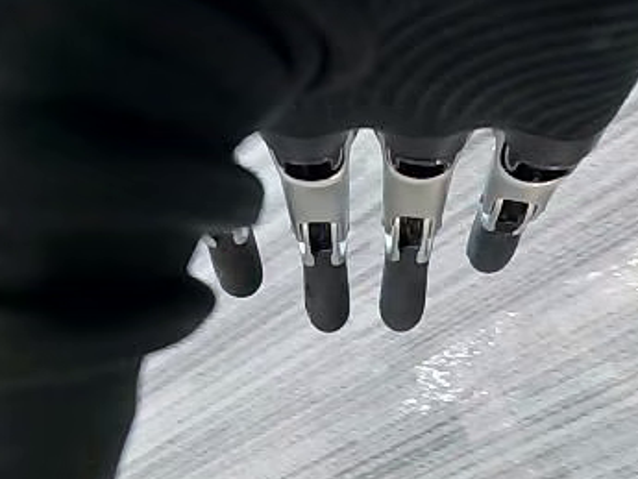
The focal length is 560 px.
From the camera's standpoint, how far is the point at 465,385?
562 mm

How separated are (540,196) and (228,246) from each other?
0.093m

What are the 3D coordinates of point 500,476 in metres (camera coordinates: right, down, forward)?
(0.182, 0.238, 0.520)

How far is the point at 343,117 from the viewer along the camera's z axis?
0.076 meters

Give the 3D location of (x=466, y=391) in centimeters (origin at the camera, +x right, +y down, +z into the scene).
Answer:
(15.5, 15.9, 55.9)

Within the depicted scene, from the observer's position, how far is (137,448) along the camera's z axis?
2.590ft

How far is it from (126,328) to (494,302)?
0.556 m

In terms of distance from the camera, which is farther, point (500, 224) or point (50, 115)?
point (500, 224)

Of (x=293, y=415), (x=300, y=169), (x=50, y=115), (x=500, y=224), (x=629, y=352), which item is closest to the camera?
(x=50, y=115)

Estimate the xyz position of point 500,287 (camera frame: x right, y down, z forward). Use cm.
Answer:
(18.9, 5.0, 56.9)

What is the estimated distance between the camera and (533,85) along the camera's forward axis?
0.070 meters

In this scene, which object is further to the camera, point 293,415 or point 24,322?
point 293,415

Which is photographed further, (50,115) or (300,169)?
(300,169)

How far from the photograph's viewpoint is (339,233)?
144 mm

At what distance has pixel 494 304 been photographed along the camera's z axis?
56.7 cm

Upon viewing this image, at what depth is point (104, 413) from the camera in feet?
0.182

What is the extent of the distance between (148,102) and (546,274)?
558 millimetres

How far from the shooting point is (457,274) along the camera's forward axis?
597 mm

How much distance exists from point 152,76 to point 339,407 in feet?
2.037

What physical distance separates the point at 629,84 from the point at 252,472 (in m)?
0.680

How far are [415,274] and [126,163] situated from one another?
12.5cm

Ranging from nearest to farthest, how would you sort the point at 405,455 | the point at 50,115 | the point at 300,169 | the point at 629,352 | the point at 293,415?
the point at 50,115 < the point at 300,169 < the point at 629,352 < the point at 405,455 < the point at 293,415

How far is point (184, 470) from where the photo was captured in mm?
733
